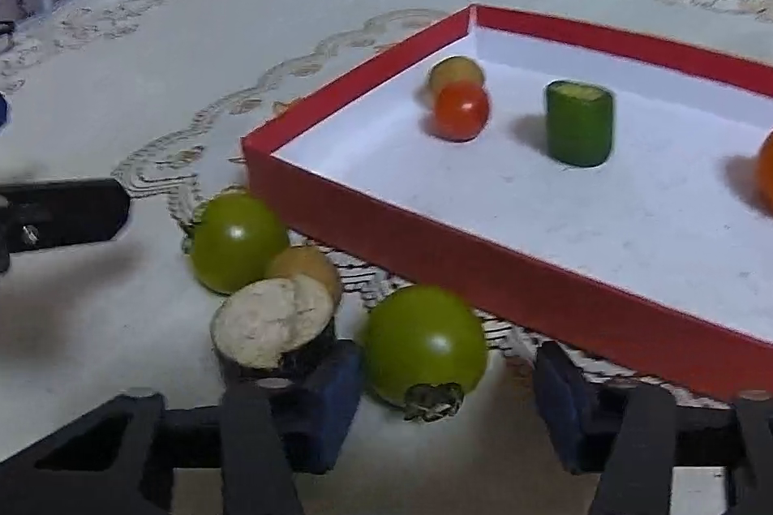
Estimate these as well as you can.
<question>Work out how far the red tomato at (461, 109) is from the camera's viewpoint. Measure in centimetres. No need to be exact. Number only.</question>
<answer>27</answer>
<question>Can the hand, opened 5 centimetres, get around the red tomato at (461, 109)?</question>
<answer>Yes</answer>
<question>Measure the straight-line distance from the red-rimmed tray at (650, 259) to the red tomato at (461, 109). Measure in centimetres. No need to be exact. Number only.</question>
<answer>11</answer>
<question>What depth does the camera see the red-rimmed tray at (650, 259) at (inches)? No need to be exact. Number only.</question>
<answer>8</answer>
